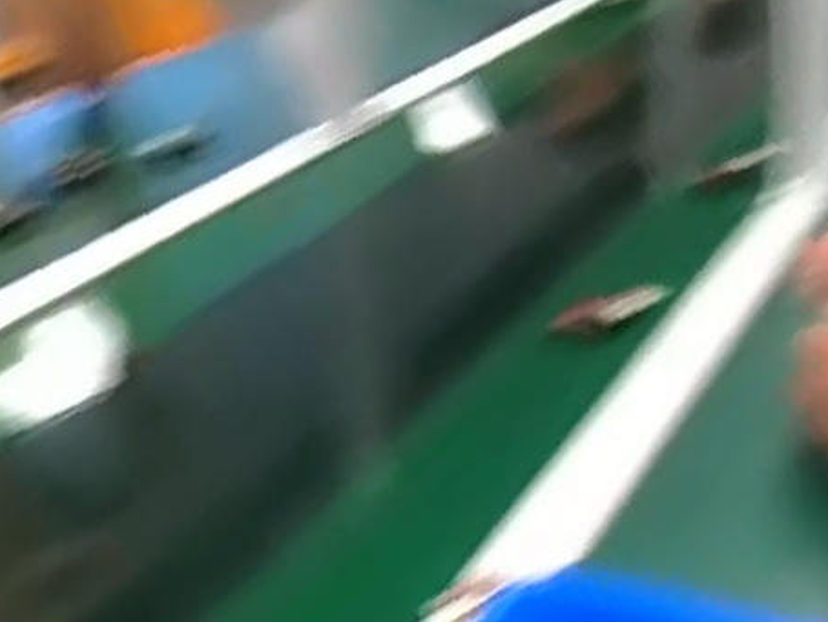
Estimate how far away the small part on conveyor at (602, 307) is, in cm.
90.7
